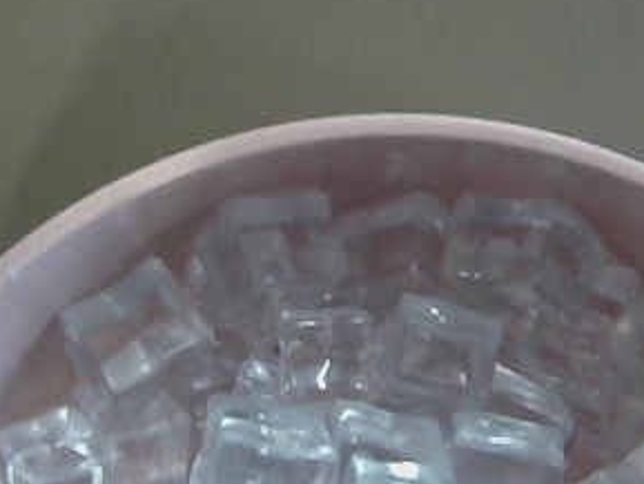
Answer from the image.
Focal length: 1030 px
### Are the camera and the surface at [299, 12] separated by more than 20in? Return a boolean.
False

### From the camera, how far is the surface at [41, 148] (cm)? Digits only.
26.2

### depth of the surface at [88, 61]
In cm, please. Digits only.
26.0

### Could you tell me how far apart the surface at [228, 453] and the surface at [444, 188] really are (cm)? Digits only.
6.9

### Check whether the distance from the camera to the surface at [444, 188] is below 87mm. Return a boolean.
False

